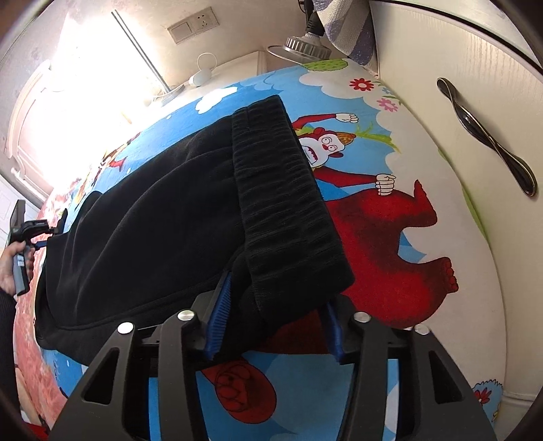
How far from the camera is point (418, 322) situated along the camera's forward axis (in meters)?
0.10

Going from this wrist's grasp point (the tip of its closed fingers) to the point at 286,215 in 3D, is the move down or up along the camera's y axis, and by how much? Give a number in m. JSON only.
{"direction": "up", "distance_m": 0.041}

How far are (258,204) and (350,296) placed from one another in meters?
0.08

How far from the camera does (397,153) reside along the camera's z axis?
15.7 cm

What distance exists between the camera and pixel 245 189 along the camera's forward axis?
0.12 metres

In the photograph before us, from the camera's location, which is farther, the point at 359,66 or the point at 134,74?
the point at 134,74

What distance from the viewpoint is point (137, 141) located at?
360 mm

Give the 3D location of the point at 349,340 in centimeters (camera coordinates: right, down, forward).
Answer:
(2.9, 4.4, 6.6)

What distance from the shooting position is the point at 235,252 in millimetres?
122

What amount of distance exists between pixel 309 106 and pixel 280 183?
0.16 meters

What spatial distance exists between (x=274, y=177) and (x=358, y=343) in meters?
0.10

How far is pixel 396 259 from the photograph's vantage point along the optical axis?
121 mm

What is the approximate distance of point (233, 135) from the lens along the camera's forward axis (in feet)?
0.50

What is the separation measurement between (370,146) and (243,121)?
117mm

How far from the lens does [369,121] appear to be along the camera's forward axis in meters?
0.18

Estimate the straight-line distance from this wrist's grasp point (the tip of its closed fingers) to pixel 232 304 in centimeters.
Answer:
3.3

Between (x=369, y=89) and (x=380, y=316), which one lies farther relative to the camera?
(x=369, y=89)

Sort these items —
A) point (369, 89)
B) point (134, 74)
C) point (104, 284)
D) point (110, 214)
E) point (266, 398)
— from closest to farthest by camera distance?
point (266, 398), point (104, 284), point (110, 214), point (369, 89), point (134, 74)

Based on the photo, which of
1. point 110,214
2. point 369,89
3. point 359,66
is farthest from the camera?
point 359,66

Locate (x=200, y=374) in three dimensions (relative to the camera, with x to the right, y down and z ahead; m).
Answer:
(-0.056, 0.114, 0.121)

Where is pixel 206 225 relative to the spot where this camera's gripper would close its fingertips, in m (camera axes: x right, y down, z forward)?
(-0.045, -0.036, 0.004)

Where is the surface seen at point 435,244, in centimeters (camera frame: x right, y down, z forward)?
(11.6, 1.4, 11.5)

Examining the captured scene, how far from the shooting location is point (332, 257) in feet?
0.29

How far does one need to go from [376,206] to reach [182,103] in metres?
0.55

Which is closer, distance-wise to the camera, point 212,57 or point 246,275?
point 246,275

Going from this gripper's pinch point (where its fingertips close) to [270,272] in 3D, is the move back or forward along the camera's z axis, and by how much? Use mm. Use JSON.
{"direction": "back", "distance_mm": 36}

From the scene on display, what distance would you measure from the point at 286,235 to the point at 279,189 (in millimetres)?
31
